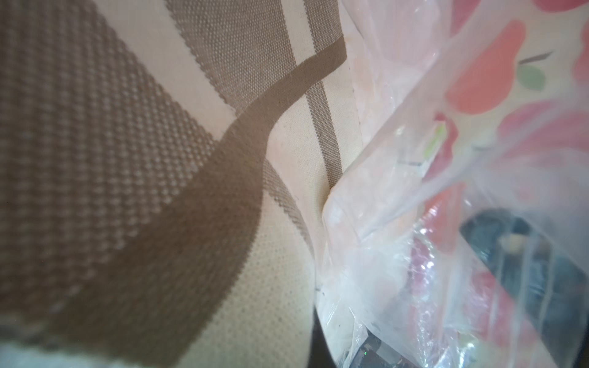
distance from camera to pixel (244,37) ... 8 centimeters
point-to-point distance pixel (318,33)–pixel (244,37) ... 7 centimeters
measured depth of pixel (310,42) ... 12 centimeters
camera depth of pixel (196,61) ... 7 centimeters
